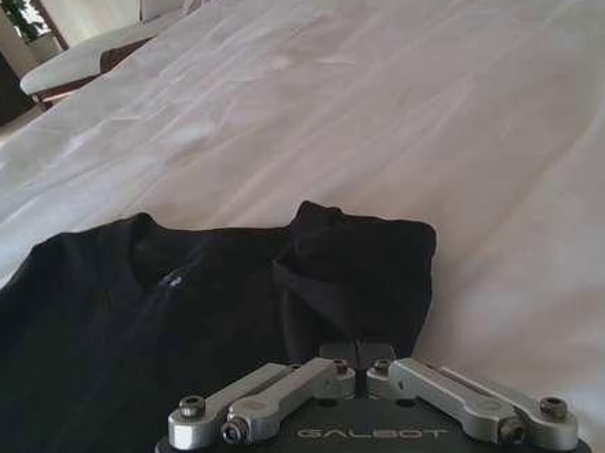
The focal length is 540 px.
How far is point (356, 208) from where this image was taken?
0.354 metres

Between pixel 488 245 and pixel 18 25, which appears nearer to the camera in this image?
pixel 488 245

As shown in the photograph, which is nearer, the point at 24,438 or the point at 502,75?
the point at 24,438

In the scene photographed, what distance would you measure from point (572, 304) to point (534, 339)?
0.026 metres

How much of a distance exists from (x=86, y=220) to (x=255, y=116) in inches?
7.80

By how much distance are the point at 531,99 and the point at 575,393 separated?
244 millimetres

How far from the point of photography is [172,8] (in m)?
3.513

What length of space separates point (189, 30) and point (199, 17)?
0.296 feet

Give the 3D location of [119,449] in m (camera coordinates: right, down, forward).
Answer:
(-0.089, 0.108, 0.264)

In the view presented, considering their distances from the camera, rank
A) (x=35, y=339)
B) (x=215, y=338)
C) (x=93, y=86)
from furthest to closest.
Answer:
(x=93, y=86) > (x=35, y=339) > (x=215, y=338)

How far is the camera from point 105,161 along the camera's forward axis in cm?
63.8

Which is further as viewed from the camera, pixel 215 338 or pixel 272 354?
pixel 215 338

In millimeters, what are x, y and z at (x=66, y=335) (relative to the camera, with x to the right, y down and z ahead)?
(-150, 70, 350)

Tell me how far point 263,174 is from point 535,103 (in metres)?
0.215

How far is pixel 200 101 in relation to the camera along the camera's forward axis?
690mm

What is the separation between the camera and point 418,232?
29.0 centimetres

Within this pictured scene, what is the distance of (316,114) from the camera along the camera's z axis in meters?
0.516

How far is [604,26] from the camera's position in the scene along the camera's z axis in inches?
16.66

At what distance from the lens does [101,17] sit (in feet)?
12.862

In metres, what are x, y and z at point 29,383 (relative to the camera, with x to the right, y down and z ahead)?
(-0.160, 0.092, 0.322)

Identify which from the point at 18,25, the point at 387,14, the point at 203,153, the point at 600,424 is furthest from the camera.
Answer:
the point at 18,25

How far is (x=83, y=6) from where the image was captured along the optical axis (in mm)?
3913

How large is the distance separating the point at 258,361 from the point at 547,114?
25.3cm
